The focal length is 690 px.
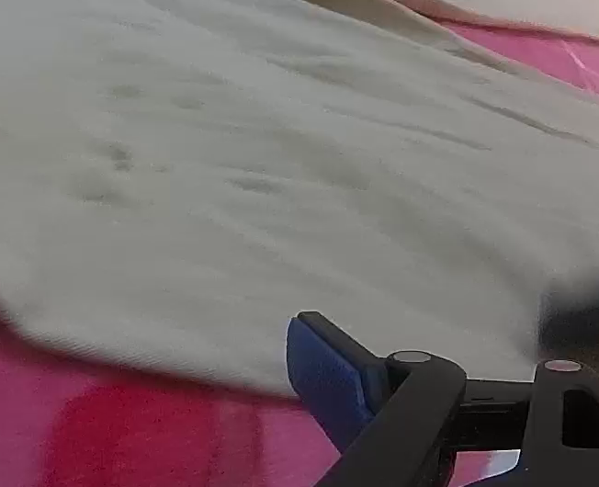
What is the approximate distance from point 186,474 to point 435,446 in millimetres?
85

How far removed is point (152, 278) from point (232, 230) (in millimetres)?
35

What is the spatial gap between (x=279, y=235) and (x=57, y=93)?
0.093 meters

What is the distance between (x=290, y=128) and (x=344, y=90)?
50 mm

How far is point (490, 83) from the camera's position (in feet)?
1.167

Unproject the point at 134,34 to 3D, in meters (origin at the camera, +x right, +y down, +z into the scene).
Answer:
(-0.067, -0.087, 0.272)

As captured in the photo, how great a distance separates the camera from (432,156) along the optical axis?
0.936 feet

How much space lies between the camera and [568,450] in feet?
0.253

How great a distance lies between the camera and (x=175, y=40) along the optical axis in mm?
278

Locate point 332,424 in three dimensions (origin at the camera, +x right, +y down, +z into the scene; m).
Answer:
(0.007, 0.031, 0.118)

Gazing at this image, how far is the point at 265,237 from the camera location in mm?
218

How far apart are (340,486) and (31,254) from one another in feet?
0.433

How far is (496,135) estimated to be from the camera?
1.048 feet

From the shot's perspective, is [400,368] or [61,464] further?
[61,464]

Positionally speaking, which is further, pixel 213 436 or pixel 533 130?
pixel 533 130

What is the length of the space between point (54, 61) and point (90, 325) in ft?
0.396

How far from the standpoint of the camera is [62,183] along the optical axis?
20.1cm

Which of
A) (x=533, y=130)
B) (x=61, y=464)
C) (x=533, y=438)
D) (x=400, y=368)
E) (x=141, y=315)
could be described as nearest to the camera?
(x=533, y=438)

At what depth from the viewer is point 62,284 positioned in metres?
0.174

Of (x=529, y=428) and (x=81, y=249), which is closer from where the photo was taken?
(x=529, y=428)

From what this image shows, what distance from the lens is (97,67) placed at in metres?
0.247

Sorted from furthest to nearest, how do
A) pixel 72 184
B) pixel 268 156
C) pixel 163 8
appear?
1. pixel 163 8
2. pixel 268 156
3. pixel 72 184

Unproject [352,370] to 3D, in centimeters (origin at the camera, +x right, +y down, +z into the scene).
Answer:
(0.9, 2.1, 11.1)
